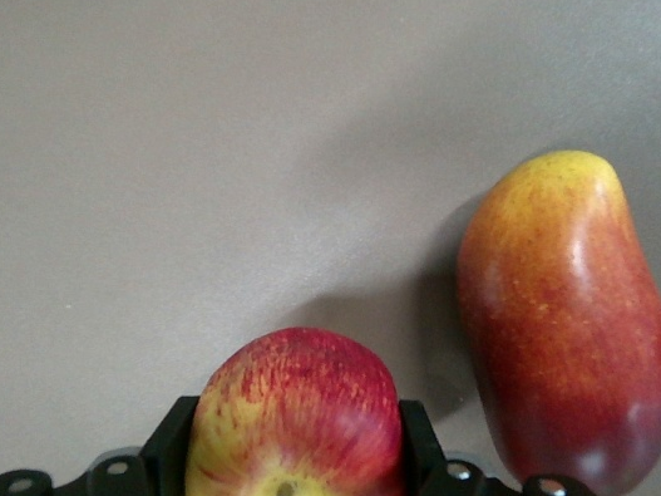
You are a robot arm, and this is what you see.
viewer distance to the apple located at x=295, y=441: 4.9 in.
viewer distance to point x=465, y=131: 8.0 in.
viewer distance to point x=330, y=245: 8.4 in.
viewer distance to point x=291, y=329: 6.0 in.
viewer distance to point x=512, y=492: 4.4 in.
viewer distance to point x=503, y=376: 6.3 in.
